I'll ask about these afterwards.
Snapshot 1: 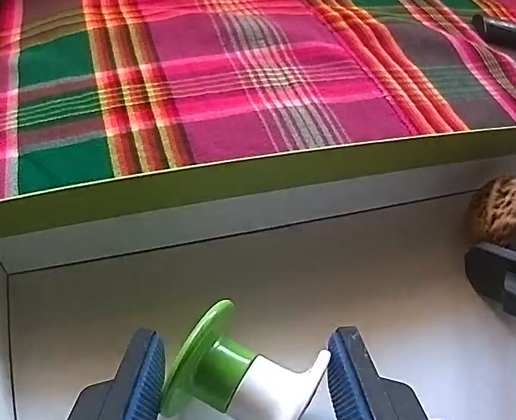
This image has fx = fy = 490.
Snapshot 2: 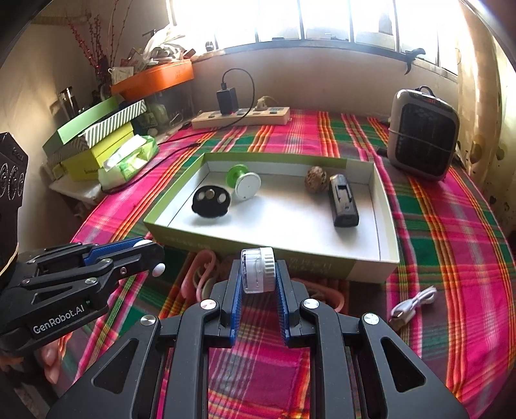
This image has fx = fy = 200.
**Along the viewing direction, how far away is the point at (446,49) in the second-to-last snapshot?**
25.5 cm

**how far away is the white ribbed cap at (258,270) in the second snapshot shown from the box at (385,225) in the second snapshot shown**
13.4 cm

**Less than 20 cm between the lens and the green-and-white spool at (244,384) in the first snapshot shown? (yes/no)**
Yes

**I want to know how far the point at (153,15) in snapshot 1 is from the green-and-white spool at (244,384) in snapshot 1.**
20.3 cm

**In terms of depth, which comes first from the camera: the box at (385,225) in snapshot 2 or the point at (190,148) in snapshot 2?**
The box at (385,225) in snapshot 2

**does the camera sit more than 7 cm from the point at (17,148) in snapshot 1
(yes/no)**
Yes

